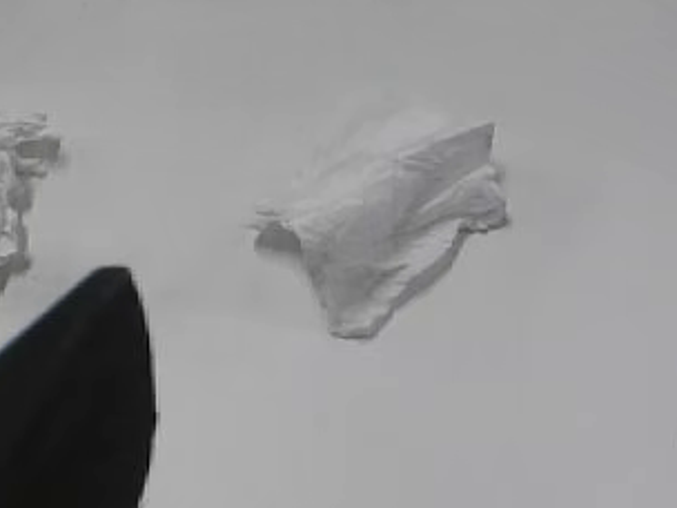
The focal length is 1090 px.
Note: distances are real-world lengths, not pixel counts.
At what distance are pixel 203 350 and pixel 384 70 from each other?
0.13 metres

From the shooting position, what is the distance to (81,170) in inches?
15.32

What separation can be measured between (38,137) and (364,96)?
116mm

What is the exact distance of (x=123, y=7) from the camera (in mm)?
435

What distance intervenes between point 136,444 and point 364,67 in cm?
31.1

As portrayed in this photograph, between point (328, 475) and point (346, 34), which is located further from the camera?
point (346, 34)

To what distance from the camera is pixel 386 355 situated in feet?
1.14

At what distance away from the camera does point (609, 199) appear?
1.242 feet

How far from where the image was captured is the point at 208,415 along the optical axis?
33.6cm

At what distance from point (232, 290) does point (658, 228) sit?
0.15m

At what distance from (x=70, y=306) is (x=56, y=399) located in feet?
0.05

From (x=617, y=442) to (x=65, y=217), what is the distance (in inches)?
7.61

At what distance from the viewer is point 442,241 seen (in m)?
0.36

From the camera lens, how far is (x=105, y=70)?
16.36 inches

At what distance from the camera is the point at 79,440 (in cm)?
10.2

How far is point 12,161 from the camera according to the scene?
1.260ft

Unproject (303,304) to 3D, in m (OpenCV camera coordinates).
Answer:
(-0.011, 0.016, 0.357)

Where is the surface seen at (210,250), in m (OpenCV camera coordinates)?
(-0.042, -0.001, 0.369)

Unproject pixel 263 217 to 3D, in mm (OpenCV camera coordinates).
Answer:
(-25, -13, 373)
